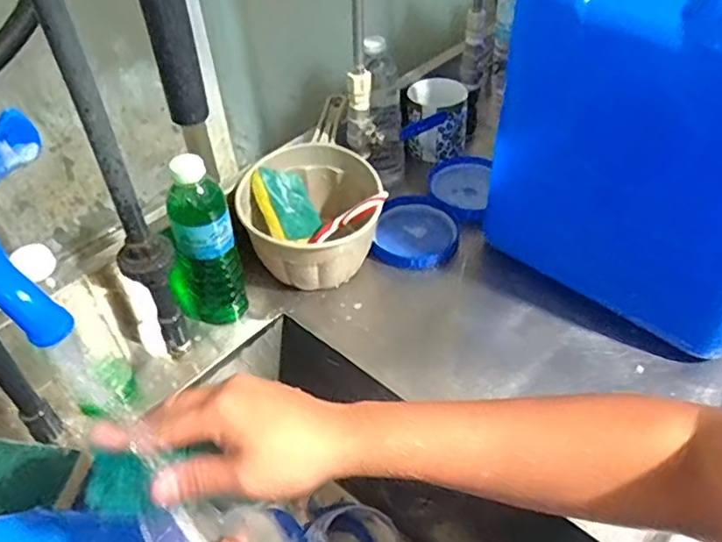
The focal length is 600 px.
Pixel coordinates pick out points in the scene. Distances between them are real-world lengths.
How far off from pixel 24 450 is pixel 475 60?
0.726 metres

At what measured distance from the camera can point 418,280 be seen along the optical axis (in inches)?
29.46

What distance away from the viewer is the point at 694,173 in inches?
20.84

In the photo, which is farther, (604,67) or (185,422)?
(604,67)

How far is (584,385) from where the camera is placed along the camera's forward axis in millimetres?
651

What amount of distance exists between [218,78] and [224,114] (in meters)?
0.048

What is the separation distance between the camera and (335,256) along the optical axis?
0.682m

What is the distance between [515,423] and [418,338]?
33.3 cm

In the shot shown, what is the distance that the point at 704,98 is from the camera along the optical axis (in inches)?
18.88

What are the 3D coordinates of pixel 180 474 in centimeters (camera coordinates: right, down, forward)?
(-10.5, 11.9, 36.0)

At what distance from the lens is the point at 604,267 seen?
63.9 cm

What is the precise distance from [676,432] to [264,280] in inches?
20.45

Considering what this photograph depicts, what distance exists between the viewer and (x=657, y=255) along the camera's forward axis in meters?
0.593

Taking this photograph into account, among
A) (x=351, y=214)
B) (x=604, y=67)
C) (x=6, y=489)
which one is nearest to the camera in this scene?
(x=604, y=67)

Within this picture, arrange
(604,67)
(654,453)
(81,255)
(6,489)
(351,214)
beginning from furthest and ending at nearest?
(81,255), (351,214), (6,489), (604,67), (654,453)

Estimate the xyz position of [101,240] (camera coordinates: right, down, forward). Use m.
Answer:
(-0.333, -0.039, 0.794)

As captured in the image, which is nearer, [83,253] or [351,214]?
[351,214]

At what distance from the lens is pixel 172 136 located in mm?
795

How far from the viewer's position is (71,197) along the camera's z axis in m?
0.742

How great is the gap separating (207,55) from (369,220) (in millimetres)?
277

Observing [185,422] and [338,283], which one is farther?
[338,283]

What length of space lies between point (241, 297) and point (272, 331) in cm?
5.4

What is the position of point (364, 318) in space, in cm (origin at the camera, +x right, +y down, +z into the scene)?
(0.4, 5.7, 71.6)
